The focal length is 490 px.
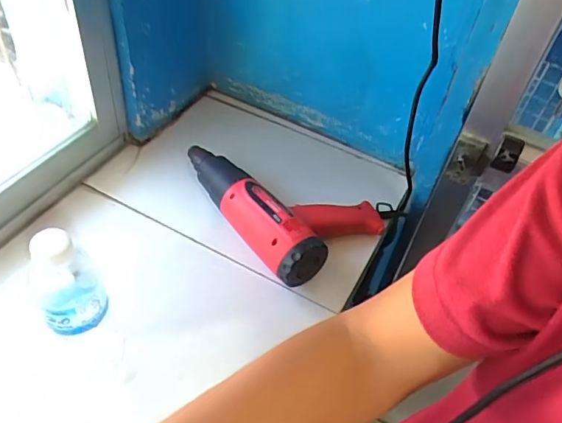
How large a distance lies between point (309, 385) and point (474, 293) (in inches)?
4.29

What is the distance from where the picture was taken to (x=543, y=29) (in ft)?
1.68

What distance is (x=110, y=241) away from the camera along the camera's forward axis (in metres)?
0.66

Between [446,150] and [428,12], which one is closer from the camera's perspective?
[428,12]

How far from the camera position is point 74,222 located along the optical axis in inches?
26.35

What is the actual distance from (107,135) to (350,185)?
410 millimetres

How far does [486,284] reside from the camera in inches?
9.79

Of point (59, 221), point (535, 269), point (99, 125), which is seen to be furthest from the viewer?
point (99, 125)

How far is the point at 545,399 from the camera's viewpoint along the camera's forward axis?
26.0cm

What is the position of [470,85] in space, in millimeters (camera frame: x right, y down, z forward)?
(243, -161, 632)

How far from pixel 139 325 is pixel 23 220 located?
8.77 inches

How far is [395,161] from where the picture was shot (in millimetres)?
796

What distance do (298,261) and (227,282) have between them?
0.11m

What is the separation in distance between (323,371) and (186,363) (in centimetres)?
31.0

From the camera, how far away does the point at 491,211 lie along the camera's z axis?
0.885 ft

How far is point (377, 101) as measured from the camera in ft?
2.50

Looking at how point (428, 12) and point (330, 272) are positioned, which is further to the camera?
point (330, 272)

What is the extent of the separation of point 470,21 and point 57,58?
561mm

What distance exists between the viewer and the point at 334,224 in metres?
0.68

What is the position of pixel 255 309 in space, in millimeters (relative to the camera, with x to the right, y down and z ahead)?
(-32, 123, 616)

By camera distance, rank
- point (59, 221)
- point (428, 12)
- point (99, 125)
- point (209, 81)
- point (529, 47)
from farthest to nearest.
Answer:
point (209, 81) > point (99, 125) > point (59, 221) > point (428, 12) > point (529, 47)

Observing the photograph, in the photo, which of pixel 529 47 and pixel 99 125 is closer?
pixel 529 47

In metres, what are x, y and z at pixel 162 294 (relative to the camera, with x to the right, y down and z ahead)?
(-0.144, 0.101, 0.601)
